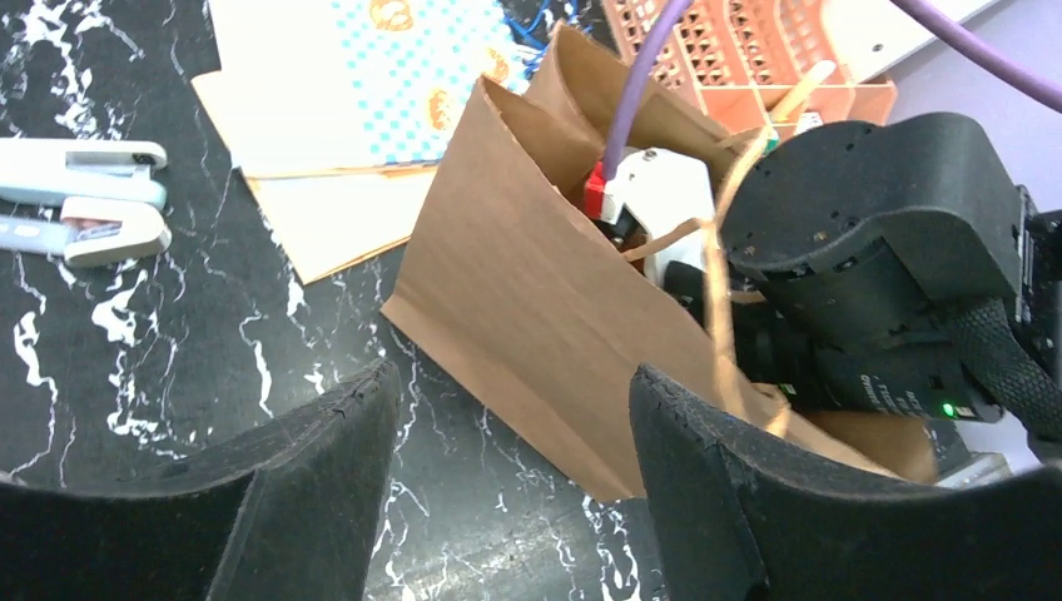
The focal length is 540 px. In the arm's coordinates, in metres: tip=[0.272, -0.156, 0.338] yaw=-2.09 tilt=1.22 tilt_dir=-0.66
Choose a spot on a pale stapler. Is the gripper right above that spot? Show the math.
Pale stapler: pixel (88, 207)
Where the gripper would land: (374, 443)
Gap right in the image ≈ -0.223 m
Gap up in the image ≈ 0.160 m
Image right, in the arm's axes = (cos(yaw), sin(yaw)) = (cos(-2.09), sin(-2.09)) = (-0.496, -0.868)
Image up, in the arm's axes = (-sin(yaw), cos(yaw)) = (0.868, -0.496)
Move = gap right × image right + gap up × image up = -0.223 × (-0.496, -0.868) + 0.160 × (0.868, -0.496) = (0.249, 0.114) m
Goal = tip + move = (0.272, -0.156) + (0.249, 0.114) = (0.521, -0.042) m
Distance to move = √(0.249² + 0.114²) = 0.274 m
Lined up (within 0.02 m)? 0.274 ≥ 0.02, so no
